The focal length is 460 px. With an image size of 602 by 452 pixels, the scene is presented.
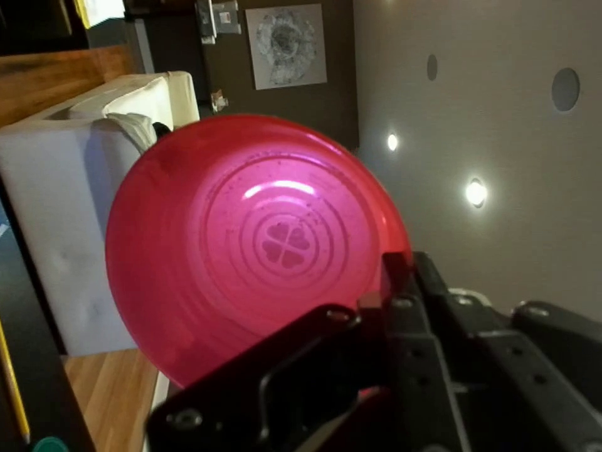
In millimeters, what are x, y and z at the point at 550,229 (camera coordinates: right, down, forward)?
(1595, 22, 2868)

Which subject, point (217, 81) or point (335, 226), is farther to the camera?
point (217, 81)

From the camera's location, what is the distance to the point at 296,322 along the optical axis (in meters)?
0.12

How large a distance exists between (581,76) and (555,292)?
1.32m

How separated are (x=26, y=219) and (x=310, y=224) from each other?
6.726 ft

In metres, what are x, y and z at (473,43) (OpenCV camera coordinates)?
(1.322, -1.400, 3.481)

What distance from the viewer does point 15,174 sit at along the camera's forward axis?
1.86 meters

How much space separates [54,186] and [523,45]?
2.81 m

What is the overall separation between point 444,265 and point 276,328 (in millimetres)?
4402

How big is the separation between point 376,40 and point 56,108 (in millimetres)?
3993

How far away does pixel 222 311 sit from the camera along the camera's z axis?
20.0 cm

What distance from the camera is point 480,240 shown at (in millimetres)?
3697

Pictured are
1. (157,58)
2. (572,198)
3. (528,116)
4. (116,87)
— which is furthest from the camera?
(157,58)

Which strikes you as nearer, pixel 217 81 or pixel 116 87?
pixel 116 87

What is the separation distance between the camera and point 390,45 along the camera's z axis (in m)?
5.10

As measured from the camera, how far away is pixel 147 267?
0.19m

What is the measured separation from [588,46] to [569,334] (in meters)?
2.90

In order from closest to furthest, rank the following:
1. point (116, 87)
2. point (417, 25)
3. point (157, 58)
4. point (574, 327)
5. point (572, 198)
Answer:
point (574, 327), point (572, 198), point (116, 87), point (417, 25), point (157, 58)

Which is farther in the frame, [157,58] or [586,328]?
[157,58]

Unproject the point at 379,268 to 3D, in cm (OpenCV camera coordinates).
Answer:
(3.2, 1.7, 18.5)

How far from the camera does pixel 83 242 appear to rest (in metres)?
1.95

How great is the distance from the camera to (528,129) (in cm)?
296.6

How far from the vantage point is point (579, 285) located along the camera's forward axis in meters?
2.67
